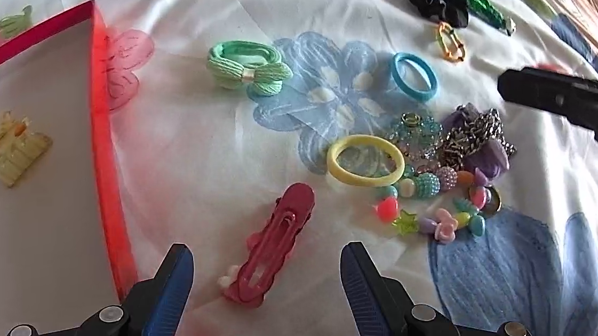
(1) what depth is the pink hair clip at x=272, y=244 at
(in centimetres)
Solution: 13.8 centimetres
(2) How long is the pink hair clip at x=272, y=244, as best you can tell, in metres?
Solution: 0.060 metres
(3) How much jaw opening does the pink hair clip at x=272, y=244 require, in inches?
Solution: 0.7 inches
